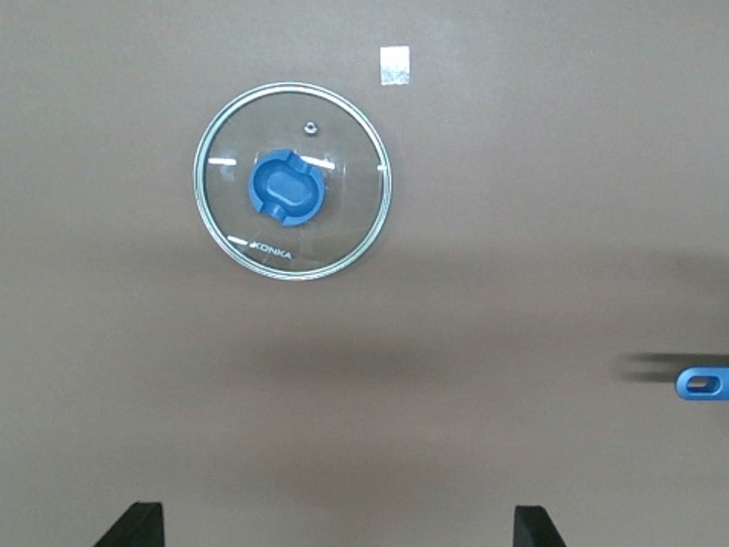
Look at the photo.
Input: For the TCP to reach the lid, what translation is needed in the TCP frame?
Output: Left: 0.059m / up: 0.107m / forward: 0.323m
Input: Which way to the small pale tag from the tool tip, left or right?
Output: Right
Input: Along the line the hand is pointing, how far ahead of the fingertips does the small pale tag lie?
Output: 0.363m
Input: The small pale tag: how far above or below the gripper axis, as the wrist camera sees it?
Output: Up: 0.224m
